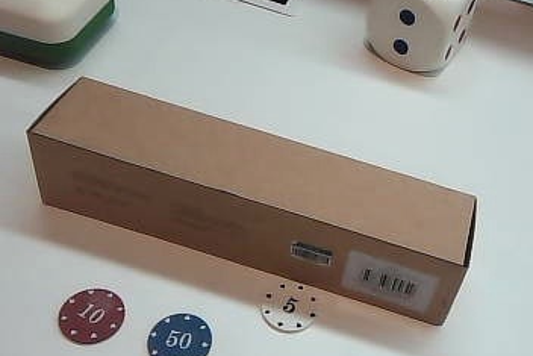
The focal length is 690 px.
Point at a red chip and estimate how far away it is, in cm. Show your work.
Location: (91, 315)
Edge pixels: (58, 316), (124, 316)
Size in the image = 124 - 58 = 66 px
Actual size ~ 4.0 cm
Distance = focal length * actual size / size in the image = 690 * 4.0 / 66 = 41.8 cm
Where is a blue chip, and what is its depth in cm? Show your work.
Location: (179, 341)
Edge pixels: (147, 346), (212, 339)
Size in the image = sqrt((212 - 147)**2 + (346 - 339)**2) = 65 px
Actual size ~ 3.9 cm
Distance = focal length * actual size / size in the image = 690 * 3.9 / 65 = 41.4 cm
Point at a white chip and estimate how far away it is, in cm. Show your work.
Location: (289, 306)
Edge pixels: (261, 308), (314, 308)
Size in the image = 314 - 261 = 53 px
Actual size ~ 3.5 cm
Distance = focal length * actual size / size in the image = 690 * 3.5 / 53 = 45.6 cm
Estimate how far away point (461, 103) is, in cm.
64.6
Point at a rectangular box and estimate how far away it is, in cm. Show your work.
Location: (246, 196)
Edge pixels: (28, 129), (468, 265)
Size in the image = sqrt((468 - 28)**2 + (265 - 129)**2) = 461 px
Actual size ~ 29.2 cm
Distance = focal length * actual size / size in the image = 690 * 29.2 / 461 = 43.7 cm
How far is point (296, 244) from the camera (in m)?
0.451
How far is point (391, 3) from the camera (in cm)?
63.0
